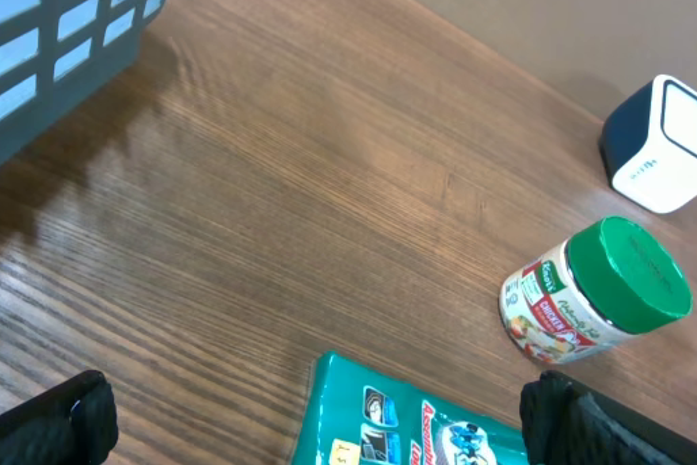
If you cropped inward from the left edge of this photo, which would be cut off first, the jar located at 600,292 or the green packet located at 385,433? Return JSON. -> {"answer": "the green packet"}
If a vertical line is drawn on the image halfway between the green packet located at 385,433 and the jar located at 600,292, is the green packet located at 385,433 to its left or right? Return JSON. -> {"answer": "left"}
